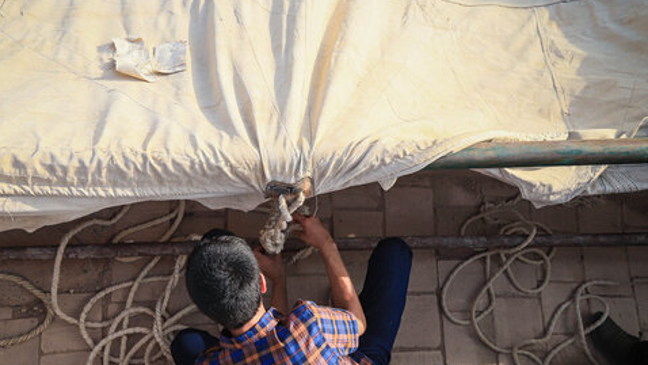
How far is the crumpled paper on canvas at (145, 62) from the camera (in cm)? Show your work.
Edges: (111, 60), (188, 60)
True size ≈ 26.6 cm
Apparent size = 188 - 111 = 77 px
Focal length ≈ 530 px
Depth = focal length × true size / apparent size = 530 × 26.6 / 77 = 183.1 cm
